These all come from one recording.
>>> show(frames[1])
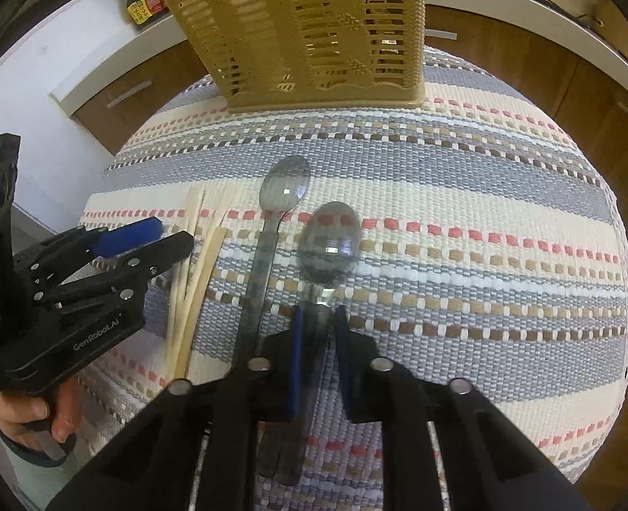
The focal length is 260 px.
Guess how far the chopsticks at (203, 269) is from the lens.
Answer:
roughly 16.0 cm
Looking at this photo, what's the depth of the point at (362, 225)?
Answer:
roughly 14.8 cm
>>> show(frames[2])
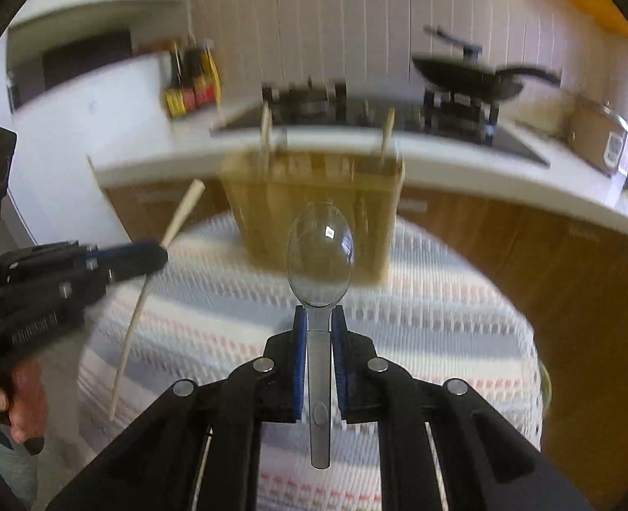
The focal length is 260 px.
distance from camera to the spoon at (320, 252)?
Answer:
roughly 11.7 cm
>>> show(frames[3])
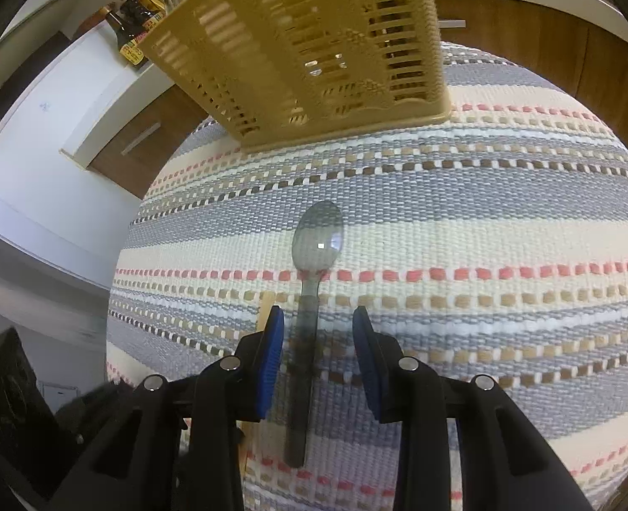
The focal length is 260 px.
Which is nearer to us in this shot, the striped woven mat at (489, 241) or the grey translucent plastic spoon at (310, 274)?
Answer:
the striped woven mat
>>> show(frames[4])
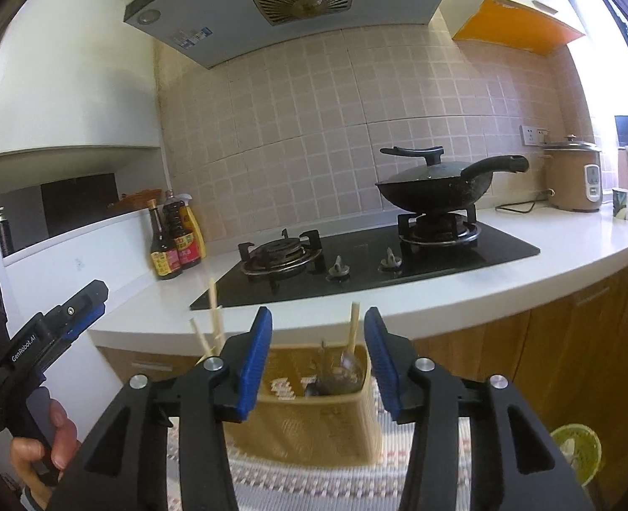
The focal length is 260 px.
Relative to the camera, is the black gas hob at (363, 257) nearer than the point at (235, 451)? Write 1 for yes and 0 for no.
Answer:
0
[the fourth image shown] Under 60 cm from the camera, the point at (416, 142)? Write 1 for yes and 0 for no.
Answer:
0
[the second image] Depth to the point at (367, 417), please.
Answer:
roughly 6.6 cm
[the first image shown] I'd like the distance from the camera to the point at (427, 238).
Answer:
roughly 13.7 cm
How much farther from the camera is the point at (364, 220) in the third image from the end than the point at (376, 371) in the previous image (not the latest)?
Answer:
16.3 cm
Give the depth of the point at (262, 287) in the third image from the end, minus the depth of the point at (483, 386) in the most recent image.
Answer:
26.1 cm
